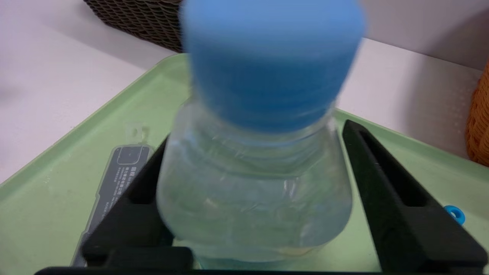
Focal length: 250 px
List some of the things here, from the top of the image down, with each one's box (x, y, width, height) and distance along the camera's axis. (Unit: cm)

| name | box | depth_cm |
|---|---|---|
| dark brown woven basket | [84, 0, 98, 52] | 28.5 |
| green tray | [0, 55, 489, 220] | 20.4 |
| small blue ring | [444, 205, 22, 20] | 17.4 |

